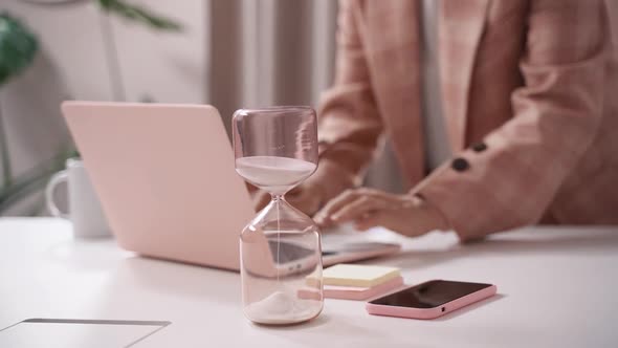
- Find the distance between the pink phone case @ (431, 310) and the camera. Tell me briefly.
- Its depth is about 3.8 ft.
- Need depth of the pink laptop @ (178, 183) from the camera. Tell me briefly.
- It's roughly 4.4 ft from the lens.
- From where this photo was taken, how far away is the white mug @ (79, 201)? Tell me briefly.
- That's 5.4 ft.
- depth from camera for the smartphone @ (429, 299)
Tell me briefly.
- It's about 3.9 ft away.
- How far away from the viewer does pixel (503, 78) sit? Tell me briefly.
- Depth: 6.1 ft.
